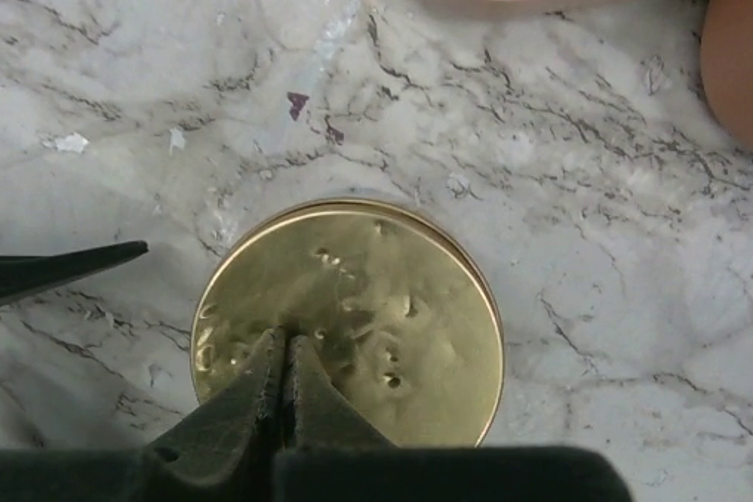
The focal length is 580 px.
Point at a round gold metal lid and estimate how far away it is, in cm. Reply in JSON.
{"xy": [356, 276], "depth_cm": 14.5}
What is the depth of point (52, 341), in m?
0.240
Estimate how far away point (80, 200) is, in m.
0.223
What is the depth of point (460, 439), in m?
0.151
